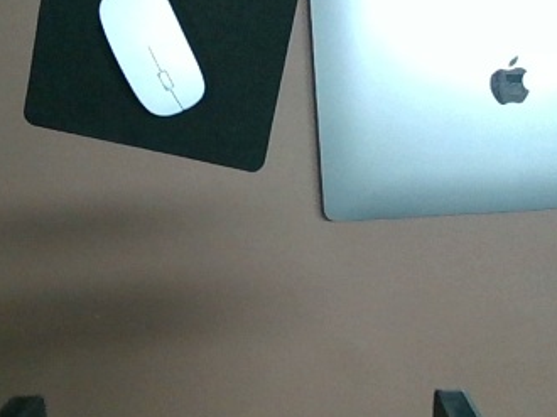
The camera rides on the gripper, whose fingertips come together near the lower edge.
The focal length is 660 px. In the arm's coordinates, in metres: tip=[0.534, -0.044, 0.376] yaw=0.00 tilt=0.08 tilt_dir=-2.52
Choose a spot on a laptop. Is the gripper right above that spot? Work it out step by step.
Laptop: pixel (495, 78)
Going straight down, the gripper lands at: (302, 174)
Gap right in the picture ≈ 0.154 m
Gap up in the picture ≈ 0.075 m
Picture right, in the arm's axes = (cos(yaw), sin(yaw)) = (cos(0.00), sin(0.00)) = (1.000, 0.000)
Picture up, in the arm's axes = (-sin(yaw), cos(yaw)) = (0.000, 1.000)
Move = gap right × picture right + gap up × picture up = 0.154 × (1.000, 0.000) + 0.075 × (0.000, 1.000) = (0.154, 0.075) m
Target = tip + move = (0.534, -0.044) + (0.154, 0.075) = (0.688, 0.031) m
Length of the move = √(0.154² + 0.075²) = 0.171 m
Lined up (within 0.02 m)? 0.171 ≥ 0.02, so no
